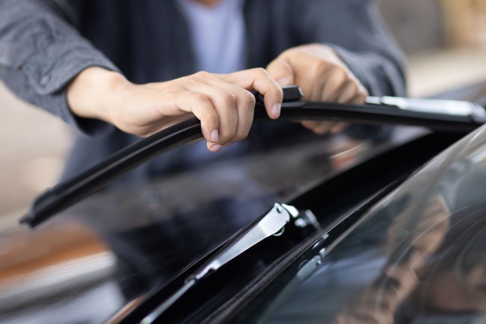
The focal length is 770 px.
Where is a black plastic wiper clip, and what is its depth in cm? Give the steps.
Position in the image: (287, 94)
Endpoints: (255, 97), (303, 92)
Apparent size = √((303 − 255)² + (97 − 92)²) = 48 px
True size ≈ 4.2 cm
Distance = focal length × true size / apparent size = 770 × 4.2 / 48 = 67.4 cm
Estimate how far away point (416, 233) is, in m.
0.54
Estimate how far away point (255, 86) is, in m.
0.66
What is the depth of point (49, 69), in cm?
83.0
